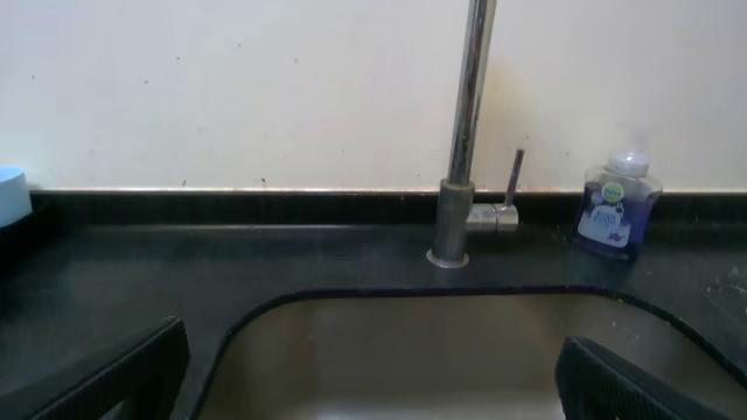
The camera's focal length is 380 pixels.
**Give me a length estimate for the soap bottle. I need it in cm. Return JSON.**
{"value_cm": 10.9}

